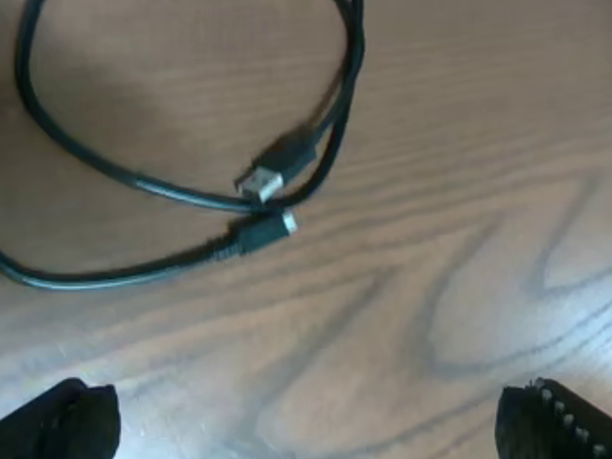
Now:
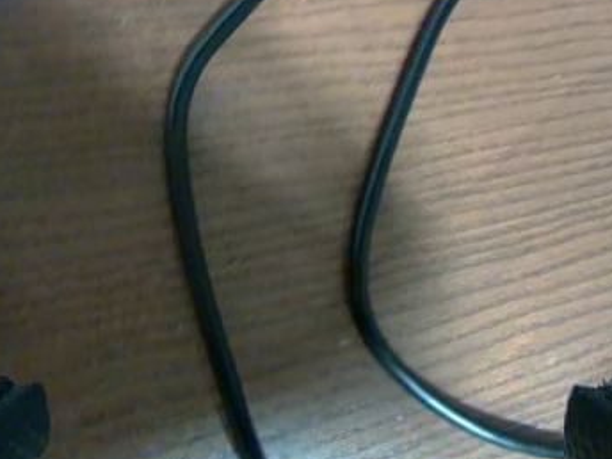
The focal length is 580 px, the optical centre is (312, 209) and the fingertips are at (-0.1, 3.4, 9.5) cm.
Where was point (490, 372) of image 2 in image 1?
[136, 145]
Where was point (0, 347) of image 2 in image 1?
out of view
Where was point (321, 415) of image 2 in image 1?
out of view
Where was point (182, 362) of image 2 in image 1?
out of view
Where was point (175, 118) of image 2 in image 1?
out of view
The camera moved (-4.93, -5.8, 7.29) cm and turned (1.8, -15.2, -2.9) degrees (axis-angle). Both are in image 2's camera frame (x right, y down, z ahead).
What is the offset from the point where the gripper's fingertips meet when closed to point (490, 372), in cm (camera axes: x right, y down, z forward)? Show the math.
Match in image 1: (136, 145)
Lens distortion: small
With the camera's turn undone = (136, 145) rotated by (-1.8, 15.2, 2.9) degrees = (298, 161)
Parallax in y = 161 - 372 = -211 px
Pixels from centre = 161 - 209 = -48 px
Depth = (focal length * move down - pixels from centre * move ahead) / parallax = (580 * (-5.8) - (-48) * 7.29) / (-211) = (-3364 - (-349.92)) / (-211) = -3014.08 / (-211) = 14.3 cm
Right of the camera = (x - centre x) * depth / focal length = (490 - 312) * 14.3 / 580 = 4.4 cm
Down from the camera = (y - centre y) * depth / focal length = (372 - 209) * 14.3 / 580 = 4.0 cm
Offset = (right, down, depth) - fingertips = (4.4, 4.0, 14.3) - (-0.1, 3.4, 9.5) = (4.5, 0.6, 4.8) cm
Between the fingers? no
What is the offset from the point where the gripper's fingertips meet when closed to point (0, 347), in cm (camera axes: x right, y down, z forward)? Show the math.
Match in image 1: out of view, so can't triangulate
Estimated depth ≈ 10.6 cm
Right of the camera = (x - centre x) * depth / focal length = (0 - 312) * 10.6 / 580 = -5.7 cm
Down from the camera = (y - centre y) * depth / focal length = (347 - 209) * 10.6 / 580 = 2.5 cm
Offset = (right, down, depth) - fingertips = (-5.7, 2.5, 10.6) - (-0.1, 3.4, 9.5) = (-5.6, -0.9, 1.1) cm
Between the fingers? no
